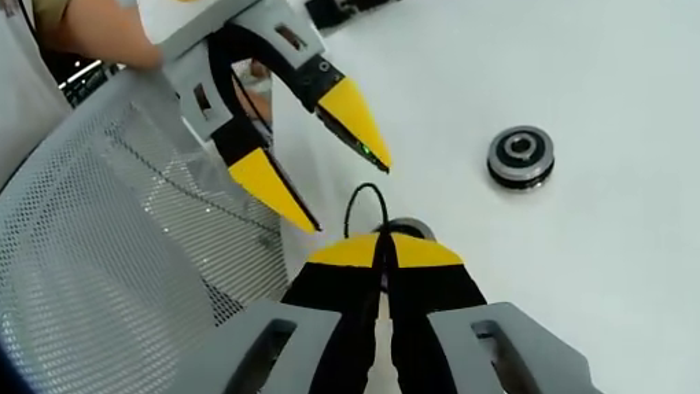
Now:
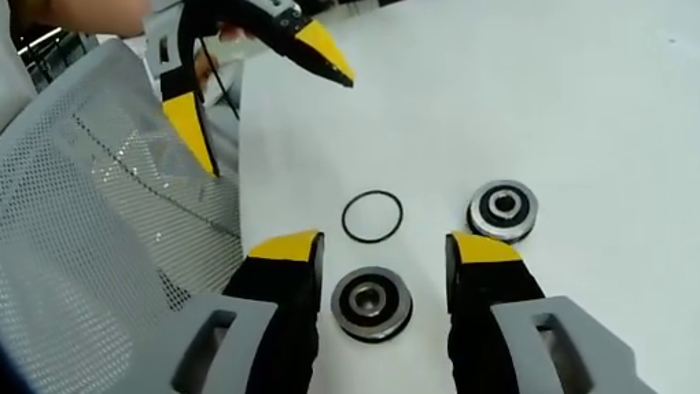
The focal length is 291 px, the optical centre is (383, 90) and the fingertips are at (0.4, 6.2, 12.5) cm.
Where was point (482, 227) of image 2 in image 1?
[501, 169]
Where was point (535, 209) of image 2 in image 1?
[551, 148]
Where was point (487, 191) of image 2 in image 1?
[503, 138]
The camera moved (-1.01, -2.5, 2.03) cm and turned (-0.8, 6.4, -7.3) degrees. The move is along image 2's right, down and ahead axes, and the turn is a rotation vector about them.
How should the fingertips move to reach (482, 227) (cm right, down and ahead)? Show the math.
Same point in image 1: (501, 169)
Lens distortion: too large to triangulate
Estimated depth ≈ 14.4 cm
Right of the camera ≈ 5.5 cm
Down from the camera ≈ 7.7 cm
From the fingertips = (right, down, depth) − fingertips = (5.5, 7.7, 14.4) − (0.4, 6.2, 12.5) = (5.1, 1.5, 1.9) cm
Would the fingertips close on that exact spot? no
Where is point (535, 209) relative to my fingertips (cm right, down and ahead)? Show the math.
Same point in image 1: (551, 148)
Lens distortion: too large to triangulate
Estimated depth ≈ 14.3 cm
Right of the camera ≈ 8.9 cm
Down from the camera ≈ 6.9 cm
From the fingertips = (right, down, depth) − fingertips = (8.9, 6.9, 14.3) − (0.4, 6.2, 12.5) = (8.5, 0.7, 1.8) cm
Would the fingertips close on that exact spot? no
